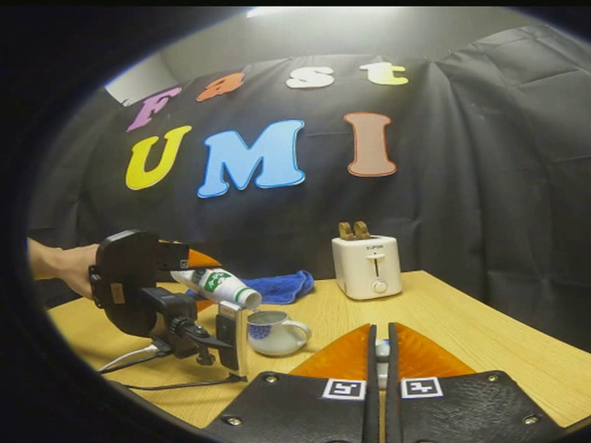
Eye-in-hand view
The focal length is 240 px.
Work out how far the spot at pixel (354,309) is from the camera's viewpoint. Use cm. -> Around 43.0 cm.
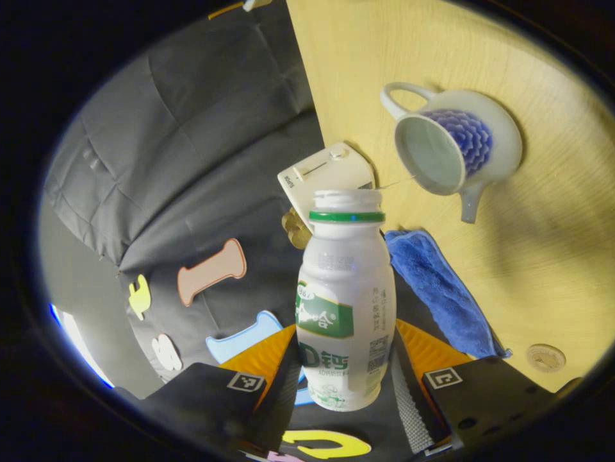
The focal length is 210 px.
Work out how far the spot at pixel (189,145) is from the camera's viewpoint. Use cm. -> Around 51.8 cm.
